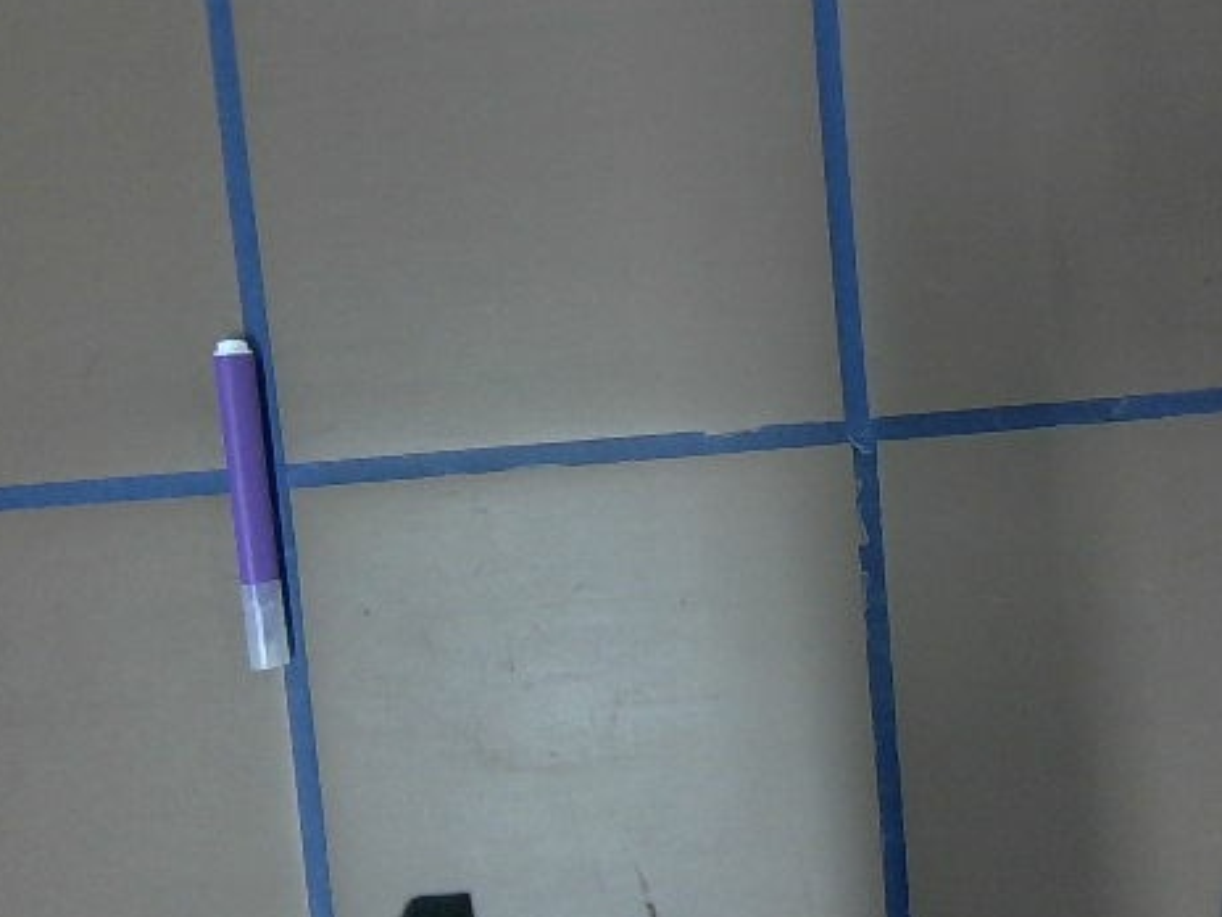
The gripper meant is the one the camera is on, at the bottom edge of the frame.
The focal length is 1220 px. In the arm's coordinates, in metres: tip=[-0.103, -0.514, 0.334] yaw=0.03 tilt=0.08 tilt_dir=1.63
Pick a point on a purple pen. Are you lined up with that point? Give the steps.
Purple pen: pixel (233, 359)
Where the gripper would land: (787, 592)
Offset right in the image ≈ -0.218 m
Offset up in the image ≈ 0.101 m
Image right, in the arm's axes = (cos(yaw), sin(yaw)) = (cos(0.03), sin(0.03)) = (1.000, 0.030)
Image up, in the arm's axes = (-sin(yaw), cos(yaw)) = (-0.030, 1.000)
Move = offset right × image right + offset up × image up = -0.218 × (1.000, 0.030) + 0.101 × (-0.030, 1.000) = (-0.221, 0.094) m
New position = tip + move = (-0.103, -0.514) + (-0.221, 0.094) = (-0.324, -0.420) m
Length of the move = √((-0.221)² + 0.094²) = 0.240 m
Lined up (within 0.02 m)? 0.240 ≥ 0.02, so no
